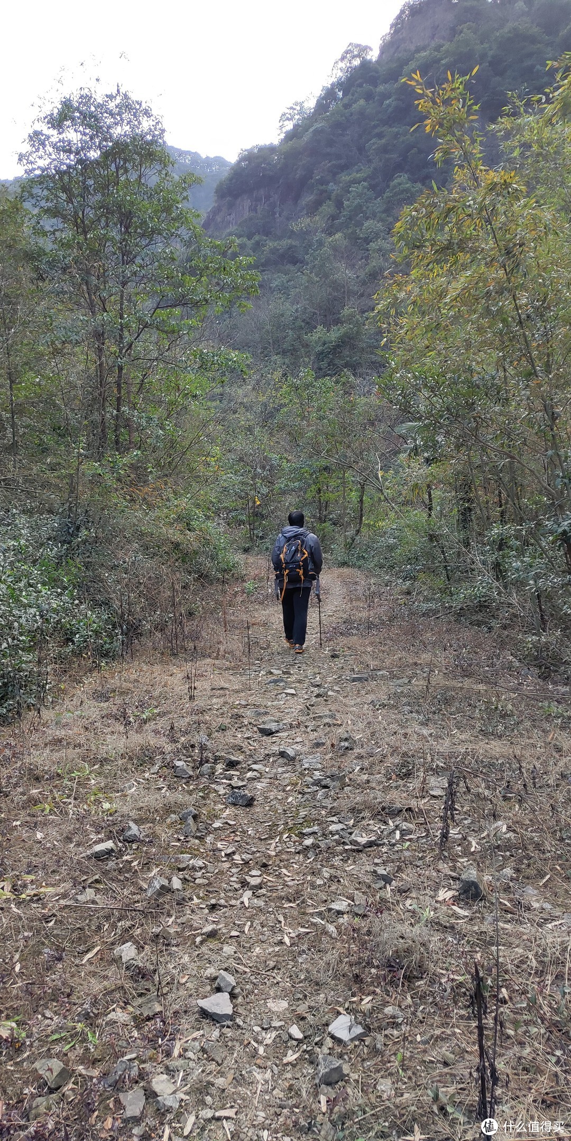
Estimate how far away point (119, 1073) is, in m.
1.911
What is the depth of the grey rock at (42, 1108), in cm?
179.8
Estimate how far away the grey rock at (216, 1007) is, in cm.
216.4
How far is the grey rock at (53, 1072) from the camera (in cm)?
189.1
